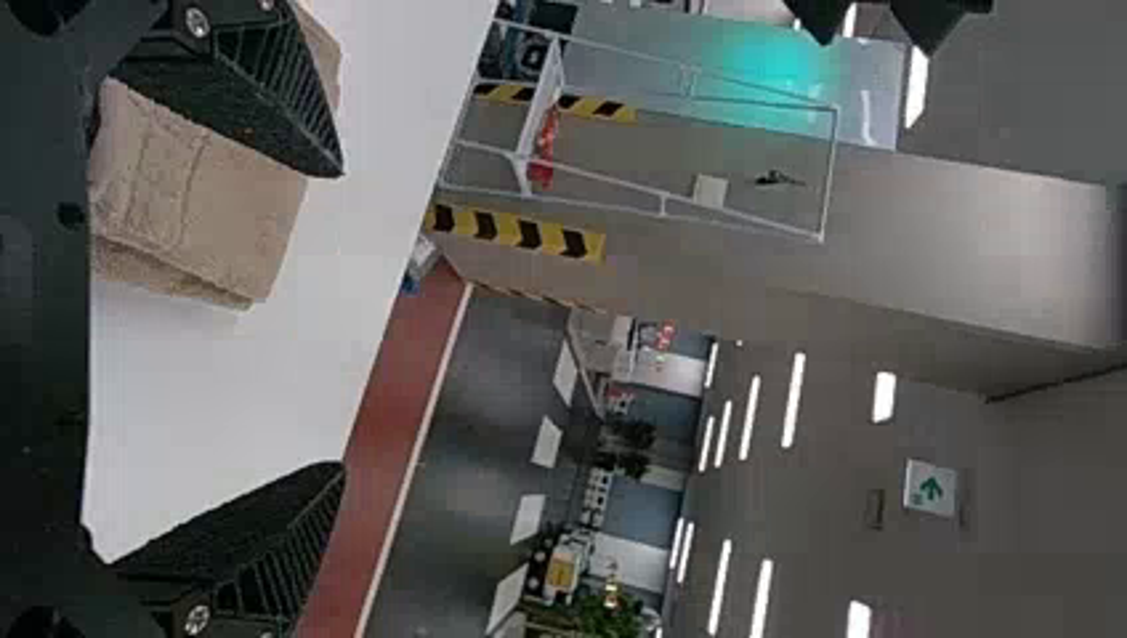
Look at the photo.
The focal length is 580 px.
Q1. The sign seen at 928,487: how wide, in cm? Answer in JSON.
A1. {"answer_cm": 23.7}

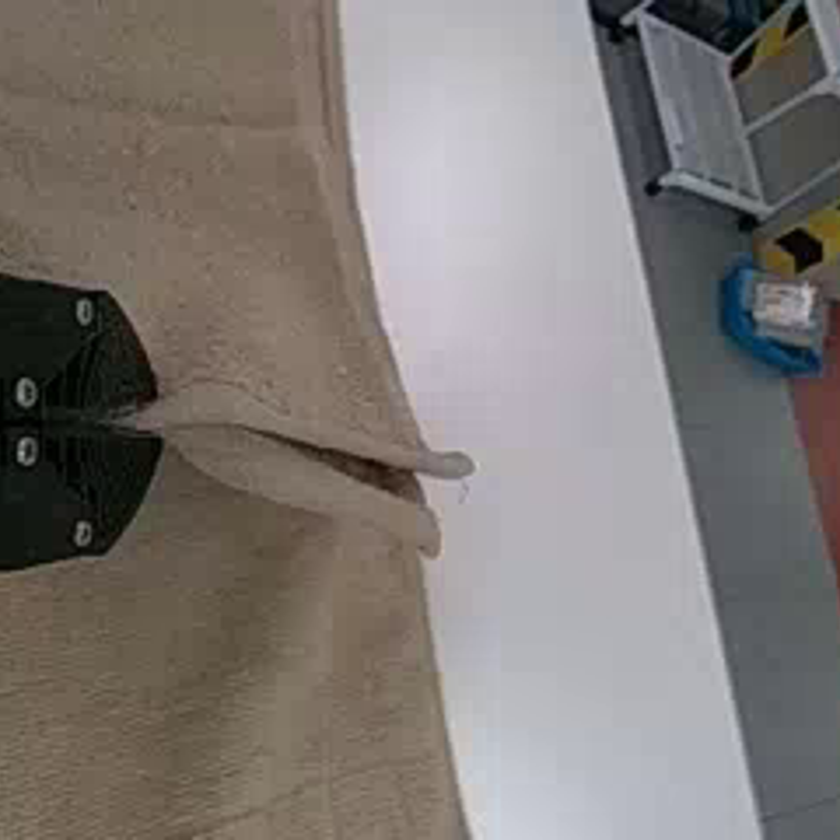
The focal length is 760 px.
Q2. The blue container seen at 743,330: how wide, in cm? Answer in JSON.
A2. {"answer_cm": 26.4}

